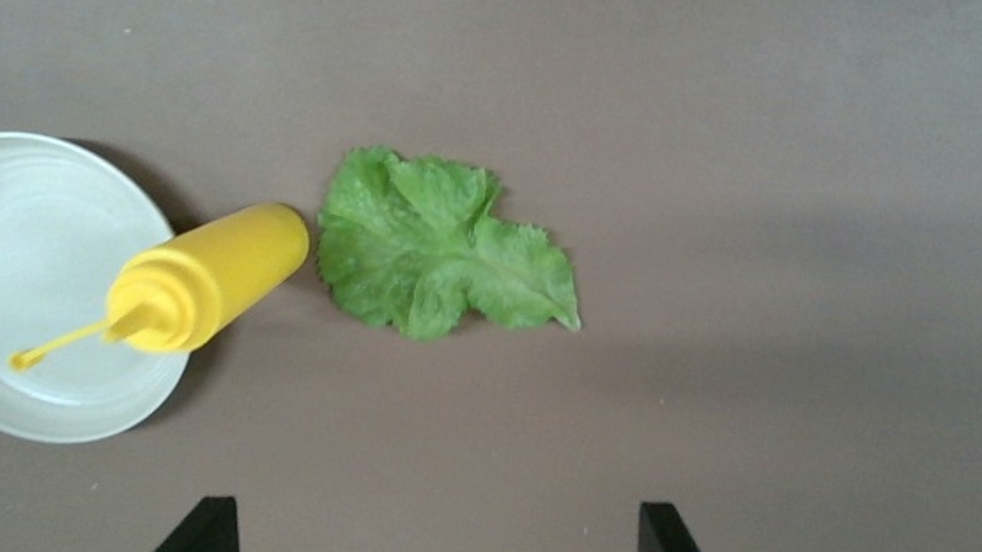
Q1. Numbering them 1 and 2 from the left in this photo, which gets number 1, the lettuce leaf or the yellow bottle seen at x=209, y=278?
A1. The yellow bottle

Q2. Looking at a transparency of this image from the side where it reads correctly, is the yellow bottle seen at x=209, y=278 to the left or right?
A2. Left

